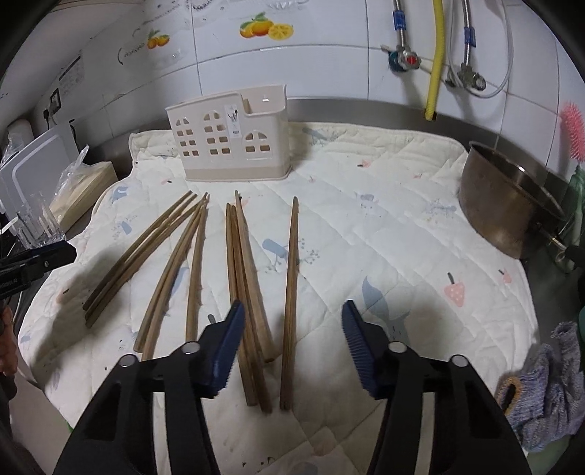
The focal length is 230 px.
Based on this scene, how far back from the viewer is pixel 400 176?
1.094ft

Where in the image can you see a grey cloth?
(545, 384)

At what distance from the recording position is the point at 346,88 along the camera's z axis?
33.0 centimetres

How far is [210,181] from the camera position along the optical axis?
35.3 centimetres

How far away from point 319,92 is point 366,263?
1.101ft

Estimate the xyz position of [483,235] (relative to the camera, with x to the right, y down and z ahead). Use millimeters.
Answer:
(251, -17, 215)

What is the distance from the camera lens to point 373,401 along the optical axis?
0.384ft

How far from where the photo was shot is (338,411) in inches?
4.54

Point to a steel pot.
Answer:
(508, 205)

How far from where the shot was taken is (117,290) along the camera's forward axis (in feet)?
0.637

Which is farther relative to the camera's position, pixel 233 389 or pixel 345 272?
pixel 345 272

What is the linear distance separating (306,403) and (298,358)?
34 mm

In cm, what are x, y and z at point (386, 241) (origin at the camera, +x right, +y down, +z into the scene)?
(10.1, -0.8, 22.6)

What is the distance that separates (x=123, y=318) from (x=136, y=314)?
0.67 inches

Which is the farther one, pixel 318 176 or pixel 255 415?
pixel 318 176

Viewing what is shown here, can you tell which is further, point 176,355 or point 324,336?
point 324,336

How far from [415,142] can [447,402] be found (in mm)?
423

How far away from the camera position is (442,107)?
0.302 m

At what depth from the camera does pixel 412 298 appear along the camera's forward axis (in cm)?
17.1
